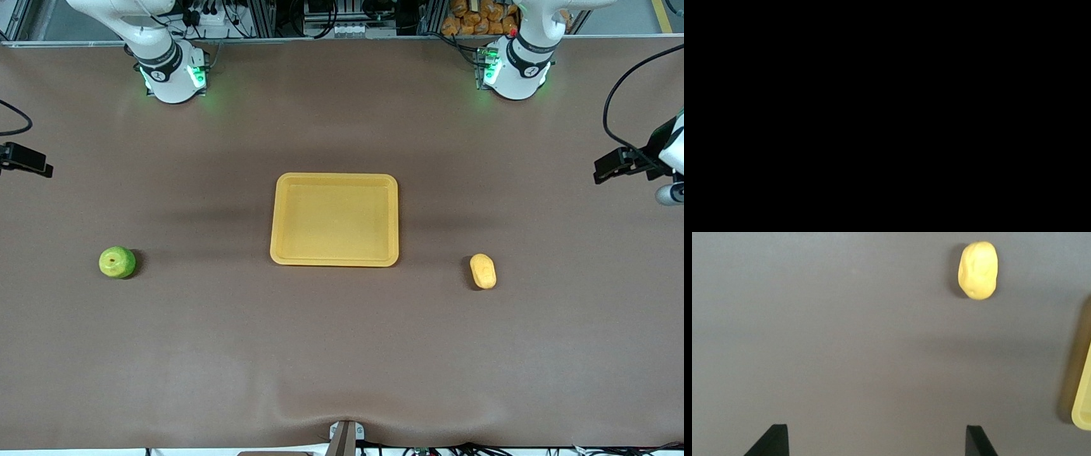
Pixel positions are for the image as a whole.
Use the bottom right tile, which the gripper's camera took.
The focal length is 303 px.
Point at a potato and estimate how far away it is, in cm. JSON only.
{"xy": [979, 270], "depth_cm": 43.7}
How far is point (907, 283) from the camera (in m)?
0.492
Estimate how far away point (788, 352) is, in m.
0.528
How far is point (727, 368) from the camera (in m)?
0.541
